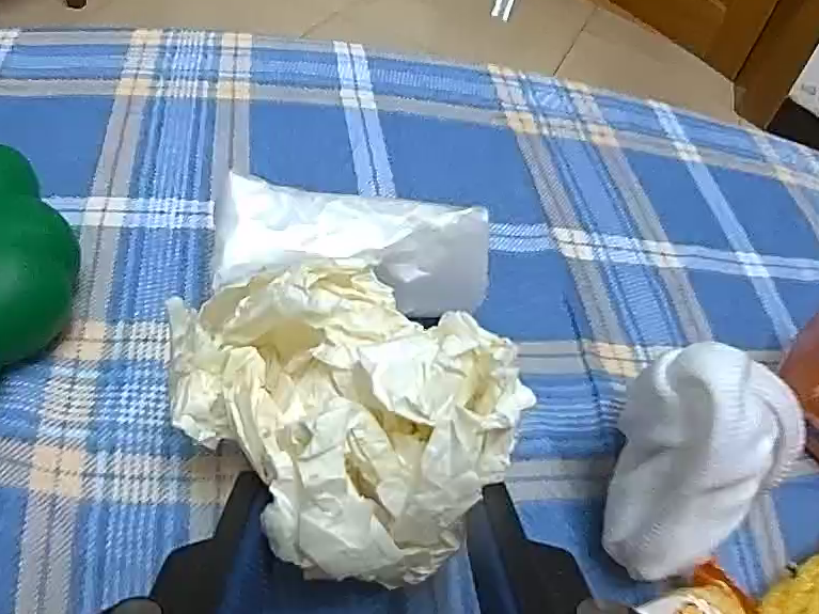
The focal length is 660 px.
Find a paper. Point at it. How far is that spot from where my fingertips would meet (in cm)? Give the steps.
Where the fingertips would meet: pixel (378, 495), depth ~ 13.1 cm
Paper: pixel (372, 424), depth ~ 10.5 cm
Ahead = object depth - fingertip depth = 10.5 - 13.1 = -2.6 cm
Right of the fingertips ~ -0.1 cm
Down from the fingertips ~ -1.9 cm
Distance = sqrt(ahead**2 + right**2 + down**2) = sqrt((-2.6)**2 + (-0.1)**2 + (-1.9)**2) = 3.2 cm
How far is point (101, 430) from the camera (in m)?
0.146
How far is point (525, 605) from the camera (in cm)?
8.1
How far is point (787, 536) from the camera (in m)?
0.162
